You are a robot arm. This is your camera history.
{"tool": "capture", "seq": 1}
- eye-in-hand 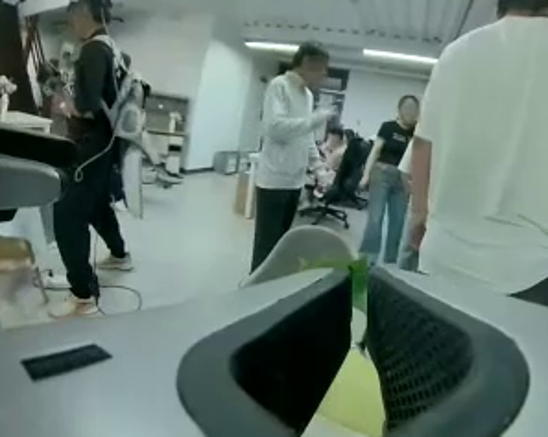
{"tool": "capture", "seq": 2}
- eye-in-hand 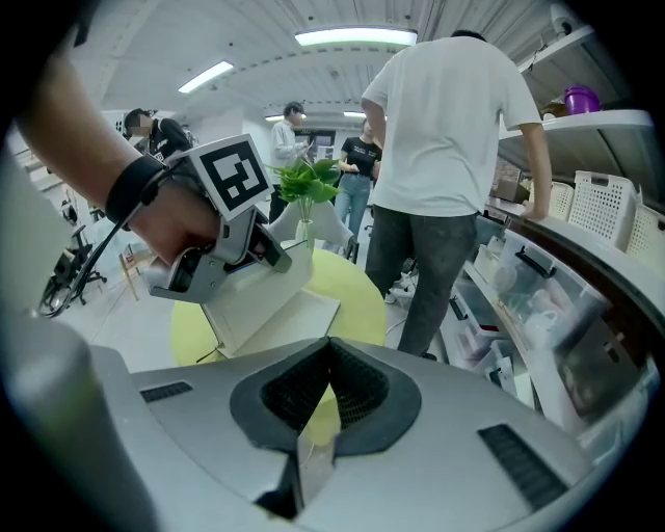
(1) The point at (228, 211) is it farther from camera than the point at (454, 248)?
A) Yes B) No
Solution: B) No
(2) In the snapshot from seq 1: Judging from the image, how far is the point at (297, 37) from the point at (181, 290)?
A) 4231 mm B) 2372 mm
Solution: A) 4231 mm
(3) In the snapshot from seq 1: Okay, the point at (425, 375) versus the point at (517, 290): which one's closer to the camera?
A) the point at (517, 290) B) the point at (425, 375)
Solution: B) the point at (425, 375)
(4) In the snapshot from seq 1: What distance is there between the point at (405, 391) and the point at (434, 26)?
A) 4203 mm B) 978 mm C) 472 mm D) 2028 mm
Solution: A) 4203 mm
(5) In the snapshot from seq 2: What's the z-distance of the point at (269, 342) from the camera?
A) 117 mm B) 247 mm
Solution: B) 247 mm
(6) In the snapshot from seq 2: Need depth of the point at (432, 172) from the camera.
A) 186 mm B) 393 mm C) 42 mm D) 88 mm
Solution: B) 393 mm
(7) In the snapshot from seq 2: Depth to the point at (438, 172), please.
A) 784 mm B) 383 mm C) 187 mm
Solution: B) 383 mm
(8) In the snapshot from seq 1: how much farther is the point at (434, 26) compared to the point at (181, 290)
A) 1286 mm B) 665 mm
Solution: B) 665 mm
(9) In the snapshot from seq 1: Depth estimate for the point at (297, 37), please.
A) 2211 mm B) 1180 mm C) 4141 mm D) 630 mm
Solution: C) 4141 mm
